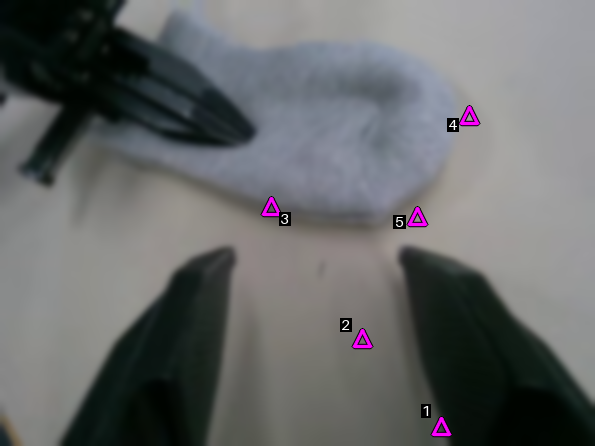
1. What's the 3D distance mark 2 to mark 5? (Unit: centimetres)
about 4.0 cm
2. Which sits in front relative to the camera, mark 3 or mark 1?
mark 1
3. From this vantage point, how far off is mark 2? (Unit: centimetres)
about 10.7 cm
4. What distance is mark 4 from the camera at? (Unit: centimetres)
about 11.6 cm
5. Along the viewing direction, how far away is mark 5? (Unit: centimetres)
about 11.0 cm
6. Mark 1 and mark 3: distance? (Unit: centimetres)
about 8.5 cm
